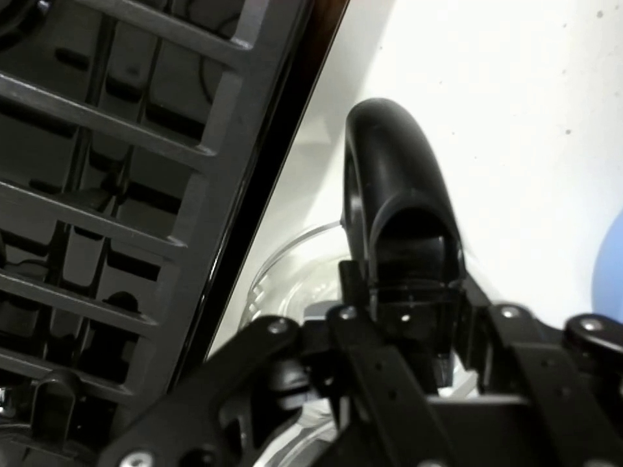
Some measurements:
Distance, point (167, 164) to the white table at (533, 85)? A rough figure will do.
Straight line: 0.20 m.
Distance, point (564, 87) to point (472, 409)? A rough figure will do.
Straight line: 0.22 m.
Distance, point (112, 65) to point (566, 135)? A rough figure will do.
Straight line: 0.25 m.
Distance, point (10, 439) to point (431, 432)? A rough figure will do.
Straight line: 0.31 m.
Is point (472, 409) or point (564, 87) the nearer one?
Point (472, 409), I think.
Tell me the distance from the viewpoint to the white table at (533, 85). A rough figure will do.
Roughly 0.25 m from the viewpoint.
What's the z-distance of point (10, 439) from the camera? A rough figure will do.
Estimated at 0.29 m.
